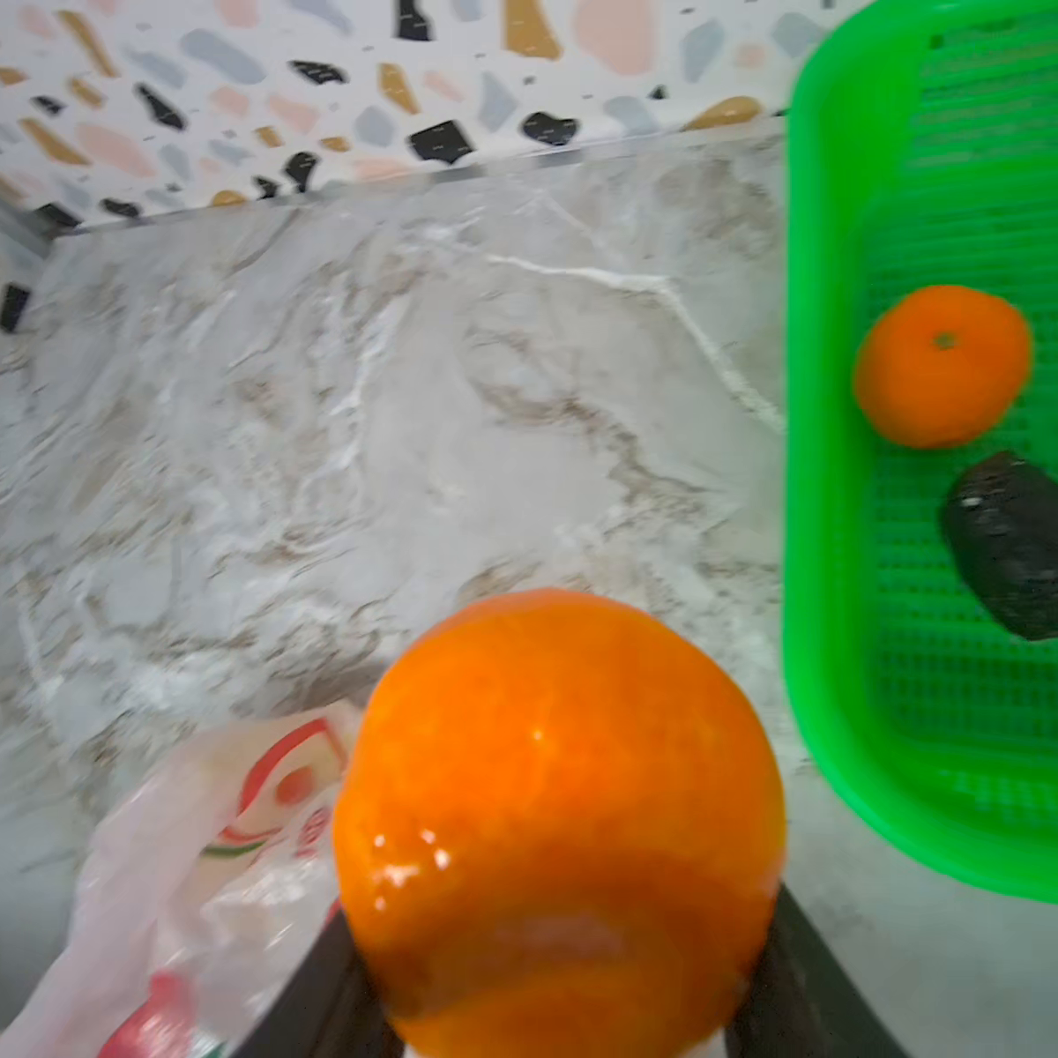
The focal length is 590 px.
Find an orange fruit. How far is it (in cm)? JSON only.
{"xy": [559, 821], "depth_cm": 6.1}
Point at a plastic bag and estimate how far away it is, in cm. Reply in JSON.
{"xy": [206, 890], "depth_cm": 23.5}
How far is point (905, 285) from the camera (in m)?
0.34
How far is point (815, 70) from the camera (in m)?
0.30
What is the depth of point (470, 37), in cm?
42.8
